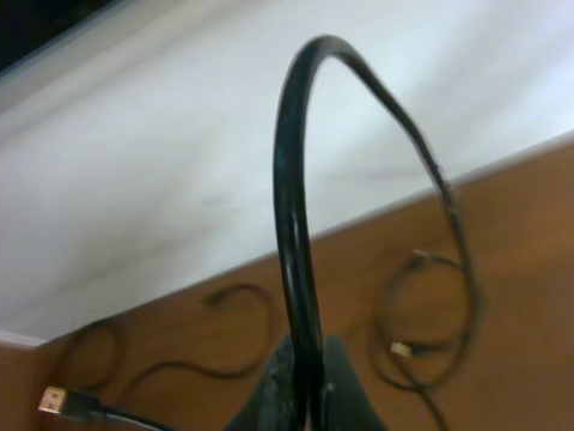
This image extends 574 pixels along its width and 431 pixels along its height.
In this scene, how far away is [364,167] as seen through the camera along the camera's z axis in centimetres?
50.9

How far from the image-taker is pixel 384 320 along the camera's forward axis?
508mm

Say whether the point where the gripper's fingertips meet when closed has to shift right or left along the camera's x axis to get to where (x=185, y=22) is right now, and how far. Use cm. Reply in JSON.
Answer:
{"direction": "left", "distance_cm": 8.9}

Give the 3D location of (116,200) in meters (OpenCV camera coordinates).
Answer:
(-0.206, -0.018, 0.489)

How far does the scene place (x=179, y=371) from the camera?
614 millimetres

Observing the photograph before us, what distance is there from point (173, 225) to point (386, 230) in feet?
0.99

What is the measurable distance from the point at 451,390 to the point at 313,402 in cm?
43.7

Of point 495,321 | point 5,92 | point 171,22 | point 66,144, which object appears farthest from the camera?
point 495,321

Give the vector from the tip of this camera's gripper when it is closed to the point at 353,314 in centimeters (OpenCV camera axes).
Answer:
(8.6, 10.2, 43.6)

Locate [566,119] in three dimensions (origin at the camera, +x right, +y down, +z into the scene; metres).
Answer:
(0.372, -0.129, 0.486)

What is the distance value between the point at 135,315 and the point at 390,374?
46.2cm

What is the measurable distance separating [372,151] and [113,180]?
1.021 ft

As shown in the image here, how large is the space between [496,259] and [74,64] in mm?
505

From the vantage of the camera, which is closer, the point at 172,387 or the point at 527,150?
the point at 527,150

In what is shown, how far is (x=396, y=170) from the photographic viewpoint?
525 millimetres

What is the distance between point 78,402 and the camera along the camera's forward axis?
65.4 centimetres

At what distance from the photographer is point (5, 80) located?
0.35 metres

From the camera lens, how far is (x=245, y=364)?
1.865 feet

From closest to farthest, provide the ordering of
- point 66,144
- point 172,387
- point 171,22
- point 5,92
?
point 171,22, point 5,92, point 66,144, point 172,387

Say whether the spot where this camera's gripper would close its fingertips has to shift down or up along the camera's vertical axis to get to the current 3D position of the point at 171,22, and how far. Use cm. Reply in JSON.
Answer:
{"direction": "up", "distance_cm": 19.2}

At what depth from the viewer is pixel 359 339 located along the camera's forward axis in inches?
20.13

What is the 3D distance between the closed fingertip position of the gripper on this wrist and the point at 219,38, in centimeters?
31.6

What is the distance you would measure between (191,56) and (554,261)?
46.5cm

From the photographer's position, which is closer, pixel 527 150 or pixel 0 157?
pixel 0 157

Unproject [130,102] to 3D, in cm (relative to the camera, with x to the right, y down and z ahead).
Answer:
(-14.8, -10.8, 38.1)

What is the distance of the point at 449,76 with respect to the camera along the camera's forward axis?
1.338 feet

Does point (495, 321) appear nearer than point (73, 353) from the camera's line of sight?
Yes
